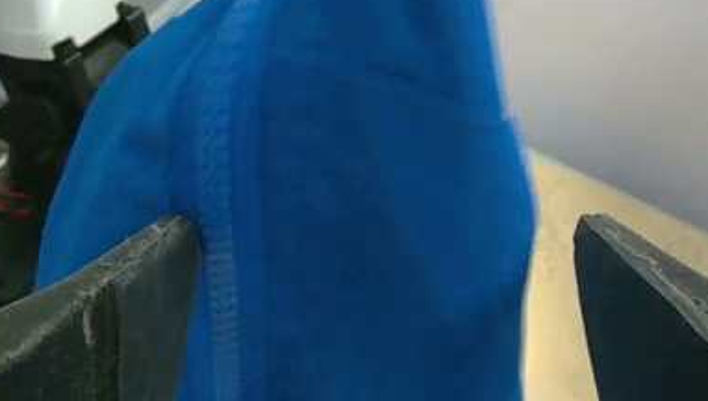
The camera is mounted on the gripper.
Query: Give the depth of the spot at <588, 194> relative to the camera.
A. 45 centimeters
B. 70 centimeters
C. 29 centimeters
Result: B
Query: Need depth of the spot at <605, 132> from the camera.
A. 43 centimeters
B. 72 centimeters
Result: B
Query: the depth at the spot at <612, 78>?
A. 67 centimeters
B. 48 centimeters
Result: A
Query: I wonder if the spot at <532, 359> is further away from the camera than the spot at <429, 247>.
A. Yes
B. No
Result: A
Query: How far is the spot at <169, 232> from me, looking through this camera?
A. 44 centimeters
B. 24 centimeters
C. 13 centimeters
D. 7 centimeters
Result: C
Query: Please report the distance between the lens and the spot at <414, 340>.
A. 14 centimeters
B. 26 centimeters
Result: A
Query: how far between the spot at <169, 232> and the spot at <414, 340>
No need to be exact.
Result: 5 centimeters
